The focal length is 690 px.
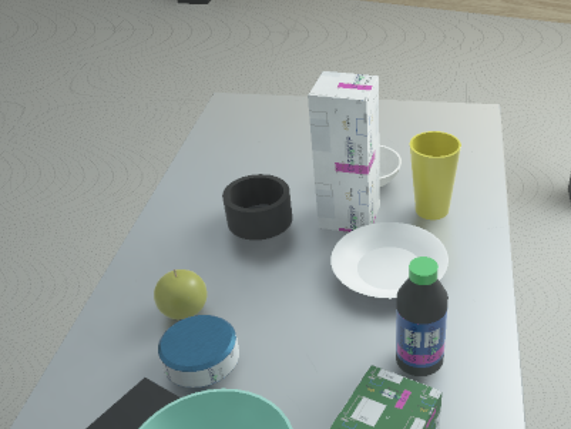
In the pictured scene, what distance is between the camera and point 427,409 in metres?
0.642

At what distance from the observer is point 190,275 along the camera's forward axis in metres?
0.846

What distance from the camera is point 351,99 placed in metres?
0.847

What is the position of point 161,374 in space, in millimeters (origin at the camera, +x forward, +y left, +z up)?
(797, 136, -179)

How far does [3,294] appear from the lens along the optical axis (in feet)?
6.995

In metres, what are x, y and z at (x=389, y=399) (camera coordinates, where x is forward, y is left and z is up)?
(0.657, -0.100, -0.180)

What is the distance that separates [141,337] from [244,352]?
0.127m

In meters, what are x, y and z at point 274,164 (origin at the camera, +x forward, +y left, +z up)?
(1.130, 0.016, 0.080)

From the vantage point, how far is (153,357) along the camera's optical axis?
820 millimetres

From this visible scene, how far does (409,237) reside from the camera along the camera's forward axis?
92.9cm

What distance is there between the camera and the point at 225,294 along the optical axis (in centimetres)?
89.3

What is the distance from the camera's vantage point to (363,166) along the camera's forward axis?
0.898 m

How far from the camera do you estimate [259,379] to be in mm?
774
